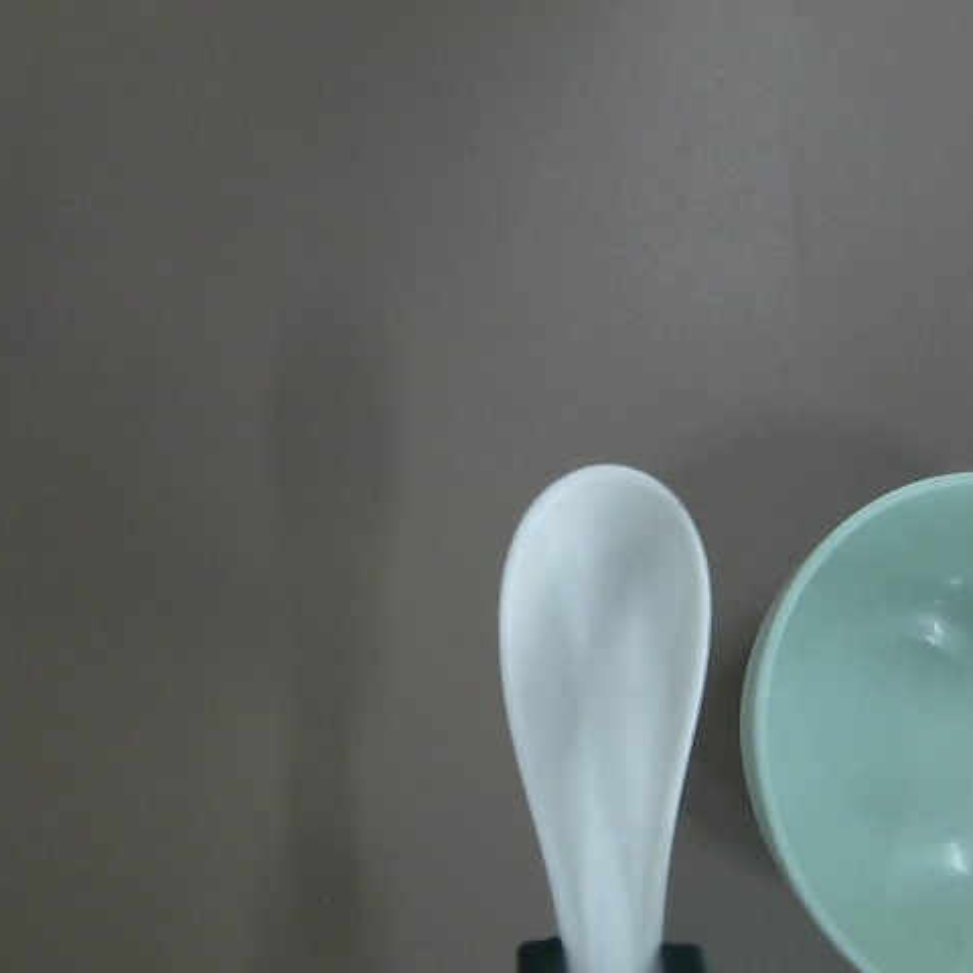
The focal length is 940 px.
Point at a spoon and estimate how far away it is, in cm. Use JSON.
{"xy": [607, 599], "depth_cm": 18.0}
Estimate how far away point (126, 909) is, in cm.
24.5
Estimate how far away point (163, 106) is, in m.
0.291
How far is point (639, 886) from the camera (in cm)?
14.8
